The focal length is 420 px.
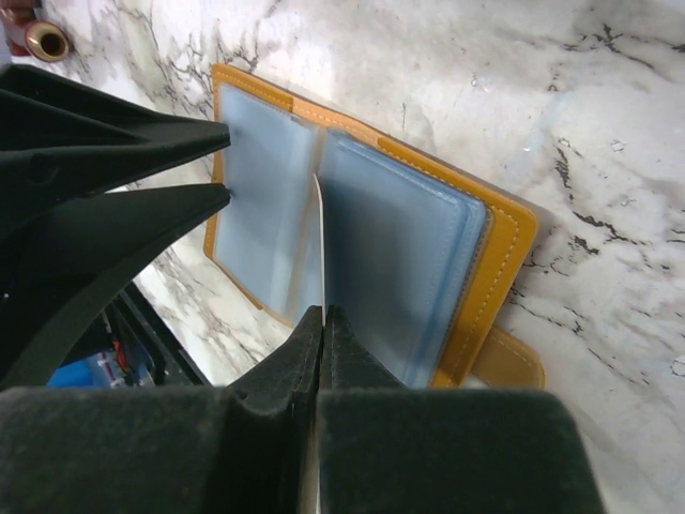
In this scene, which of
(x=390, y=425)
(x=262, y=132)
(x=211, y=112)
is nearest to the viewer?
(x=390, y=425)

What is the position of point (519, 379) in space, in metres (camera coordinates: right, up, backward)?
(0.055, -0.038, -0.132)

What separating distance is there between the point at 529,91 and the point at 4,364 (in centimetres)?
16.5

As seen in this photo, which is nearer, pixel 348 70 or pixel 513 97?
pixel 513 97

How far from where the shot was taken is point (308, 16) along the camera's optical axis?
152 mm

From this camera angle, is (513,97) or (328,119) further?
(328,119)

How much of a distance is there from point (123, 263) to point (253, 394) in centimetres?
11.1

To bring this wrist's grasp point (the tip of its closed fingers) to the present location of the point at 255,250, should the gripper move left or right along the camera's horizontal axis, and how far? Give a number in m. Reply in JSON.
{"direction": "left", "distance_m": 0.037}

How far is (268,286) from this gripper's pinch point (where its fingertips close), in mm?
62

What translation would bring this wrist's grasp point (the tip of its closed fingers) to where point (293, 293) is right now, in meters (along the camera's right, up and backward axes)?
(-0.017, 0.004, -0.042)

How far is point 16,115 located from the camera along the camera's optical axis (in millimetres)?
139

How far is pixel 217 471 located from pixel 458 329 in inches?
4.41

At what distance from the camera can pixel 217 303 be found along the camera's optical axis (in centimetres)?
26.2

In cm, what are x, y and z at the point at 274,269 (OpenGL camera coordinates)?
(-3.3, -0.5, -19.6)

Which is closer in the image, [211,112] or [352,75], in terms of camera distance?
[352,75]

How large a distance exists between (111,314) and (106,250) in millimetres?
276

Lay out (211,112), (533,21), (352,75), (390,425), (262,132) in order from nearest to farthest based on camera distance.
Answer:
1. (390,425)
2. (533,21)
3. (352,75)
4. (262,132)
5. (211,112)

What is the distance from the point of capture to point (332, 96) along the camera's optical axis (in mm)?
154

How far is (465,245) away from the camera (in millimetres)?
124

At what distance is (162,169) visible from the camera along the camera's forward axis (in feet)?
0.515

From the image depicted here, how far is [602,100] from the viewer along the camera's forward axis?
3.88 inches

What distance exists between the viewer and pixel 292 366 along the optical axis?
89 mm

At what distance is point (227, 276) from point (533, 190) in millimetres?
175

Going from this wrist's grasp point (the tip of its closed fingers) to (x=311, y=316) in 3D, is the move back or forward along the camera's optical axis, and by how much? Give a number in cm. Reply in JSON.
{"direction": "back", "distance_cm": 2.1}

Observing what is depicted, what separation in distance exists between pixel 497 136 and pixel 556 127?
1.6 cm

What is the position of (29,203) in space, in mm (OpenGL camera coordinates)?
(-90, 16, -118)

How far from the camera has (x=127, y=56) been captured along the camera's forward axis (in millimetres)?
256
